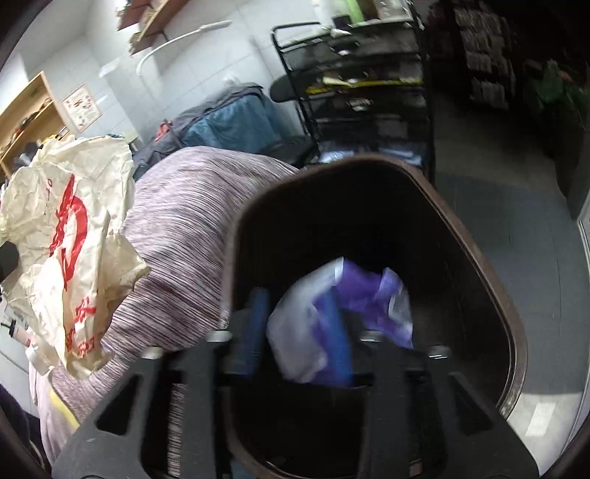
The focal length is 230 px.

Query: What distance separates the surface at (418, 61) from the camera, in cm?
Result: 31.5 cm
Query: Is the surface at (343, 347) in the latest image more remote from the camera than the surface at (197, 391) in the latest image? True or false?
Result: true
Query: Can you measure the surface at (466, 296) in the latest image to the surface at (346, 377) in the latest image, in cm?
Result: 14.9 cm
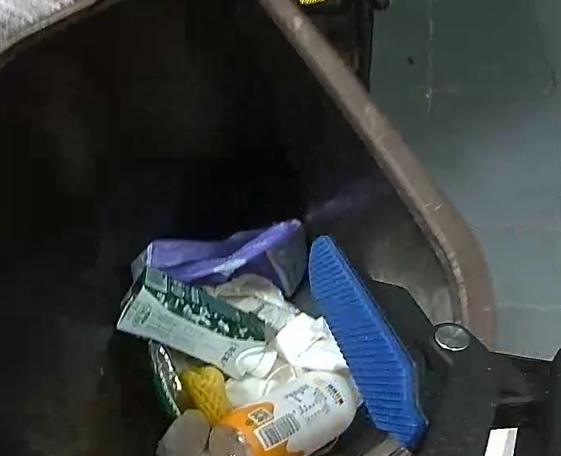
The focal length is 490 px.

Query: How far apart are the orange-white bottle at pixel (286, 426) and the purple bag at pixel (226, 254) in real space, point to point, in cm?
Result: 17.0 cm
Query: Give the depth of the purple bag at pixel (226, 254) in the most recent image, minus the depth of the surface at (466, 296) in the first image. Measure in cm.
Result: 29.7 cm
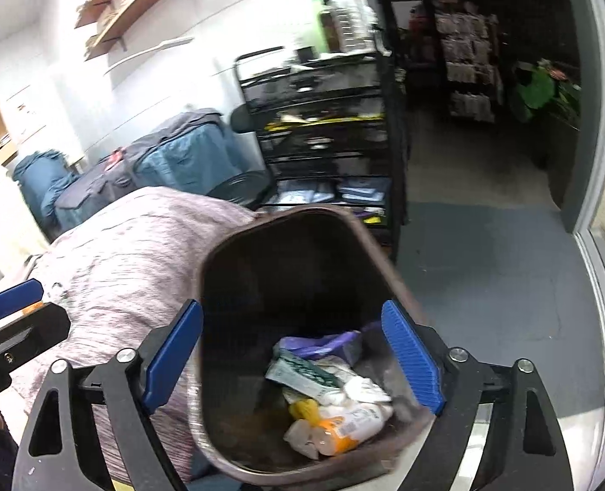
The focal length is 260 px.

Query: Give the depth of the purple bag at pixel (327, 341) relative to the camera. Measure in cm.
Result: 45.0 cm
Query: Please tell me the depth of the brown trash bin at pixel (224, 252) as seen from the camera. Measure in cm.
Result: 34.0 cm
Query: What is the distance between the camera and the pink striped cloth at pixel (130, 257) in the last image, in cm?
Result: 27.0 cm
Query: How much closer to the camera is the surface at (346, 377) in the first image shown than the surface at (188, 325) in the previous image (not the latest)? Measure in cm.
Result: 32.0 cm
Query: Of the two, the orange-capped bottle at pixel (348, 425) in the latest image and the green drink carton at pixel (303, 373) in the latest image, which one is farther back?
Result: the green drink carton
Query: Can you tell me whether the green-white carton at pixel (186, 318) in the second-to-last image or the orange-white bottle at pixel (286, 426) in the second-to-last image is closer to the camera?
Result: the orange-white bottle
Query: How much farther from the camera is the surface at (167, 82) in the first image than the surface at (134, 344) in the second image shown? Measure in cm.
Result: 90.2 cm
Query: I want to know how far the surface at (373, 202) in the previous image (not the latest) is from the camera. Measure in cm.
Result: 21.7 cm
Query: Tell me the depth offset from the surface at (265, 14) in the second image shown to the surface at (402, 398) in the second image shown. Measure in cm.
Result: -16.3 cm
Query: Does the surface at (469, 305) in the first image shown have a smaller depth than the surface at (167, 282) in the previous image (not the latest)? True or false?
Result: true
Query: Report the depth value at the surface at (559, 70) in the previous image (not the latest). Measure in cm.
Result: 97.7 cm
